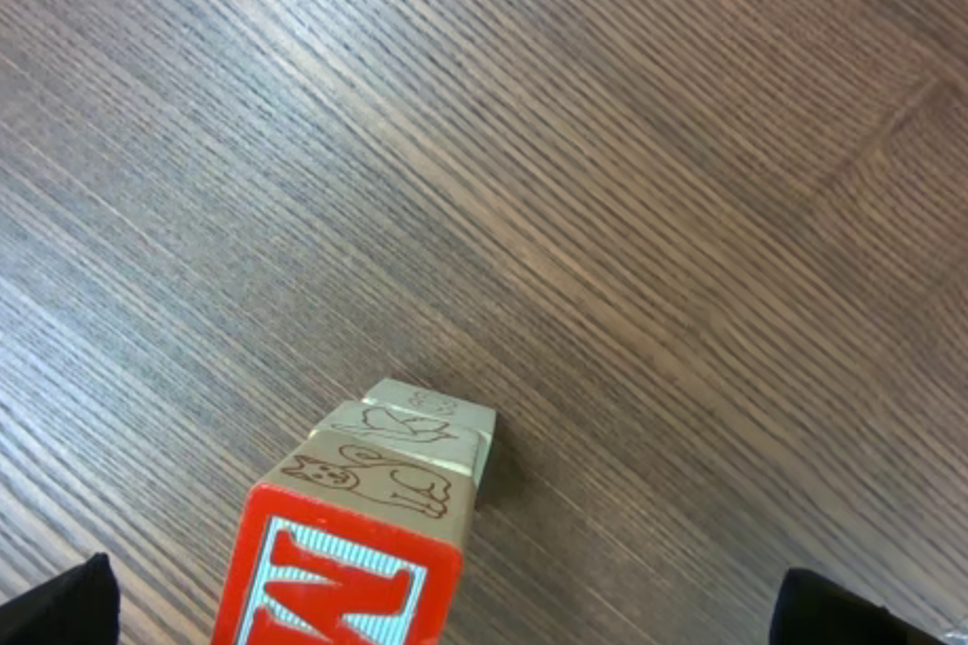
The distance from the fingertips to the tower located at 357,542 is 1.6 cm.
